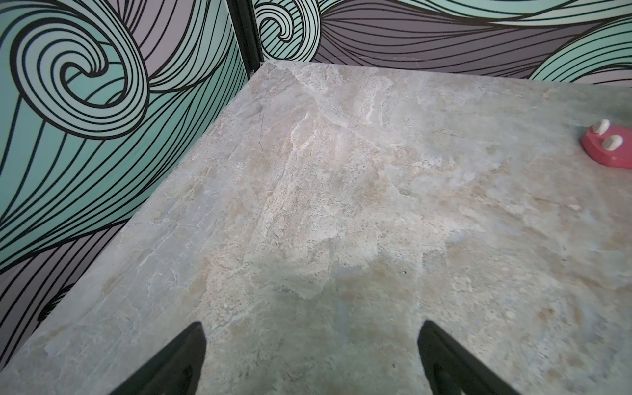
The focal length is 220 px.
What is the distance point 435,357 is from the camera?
0.082 meters

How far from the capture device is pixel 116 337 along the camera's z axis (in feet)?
0.522

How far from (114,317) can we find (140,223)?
3.14 inches

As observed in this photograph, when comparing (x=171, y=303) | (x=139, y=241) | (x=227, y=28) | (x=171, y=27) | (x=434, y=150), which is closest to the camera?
(x=171, y=303)

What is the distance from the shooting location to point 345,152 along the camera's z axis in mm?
251

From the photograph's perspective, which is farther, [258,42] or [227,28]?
[258,42]

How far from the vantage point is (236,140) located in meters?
0.276

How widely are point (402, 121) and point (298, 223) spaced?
0.600 feet

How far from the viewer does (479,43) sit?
320mm

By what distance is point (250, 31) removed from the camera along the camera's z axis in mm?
387

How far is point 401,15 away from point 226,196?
34.8cm

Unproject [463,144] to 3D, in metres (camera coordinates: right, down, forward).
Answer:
(0.168, -0.060, 0.245)

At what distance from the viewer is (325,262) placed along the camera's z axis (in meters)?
0.180

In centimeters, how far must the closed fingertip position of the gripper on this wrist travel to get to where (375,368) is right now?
7.6

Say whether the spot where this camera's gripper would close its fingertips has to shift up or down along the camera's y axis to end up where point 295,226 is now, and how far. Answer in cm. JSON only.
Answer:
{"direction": "up", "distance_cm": 3.1}

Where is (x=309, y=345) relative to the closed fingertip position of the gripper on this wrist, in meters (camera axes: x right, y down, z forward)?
(0.000, 0.038, 0.054)

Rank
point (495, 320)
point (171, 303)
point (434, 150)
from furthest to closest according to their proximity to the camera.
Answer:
point (434, 150), point (171, 303), point (495, 320)

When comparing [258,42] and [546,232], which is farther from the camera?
[258,42]

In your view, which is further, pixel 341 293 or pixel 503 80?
pixel 503 80

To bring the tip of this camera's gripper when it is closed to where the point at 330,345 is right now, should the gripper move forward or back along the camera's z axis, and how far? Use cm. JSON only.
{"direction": "forward", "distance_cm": 5.3}

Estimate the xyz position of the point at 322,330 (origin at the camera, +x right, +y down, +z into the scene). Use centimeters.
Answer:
(0.8, 8.2, 15.3)

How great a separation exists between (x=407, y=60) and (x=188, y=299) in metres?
0.424

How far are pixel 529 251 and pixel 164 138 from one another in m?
0.407

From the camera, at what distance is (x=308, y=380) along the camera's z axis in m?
0.138

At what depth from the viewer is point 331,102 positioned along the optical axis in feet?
1.014

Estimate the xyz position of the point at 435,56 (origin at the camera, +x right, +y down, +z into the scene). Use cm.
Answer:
(19.4, -21.4, 34.5)

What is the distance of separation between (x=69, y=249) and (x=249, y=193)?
0.188 meters
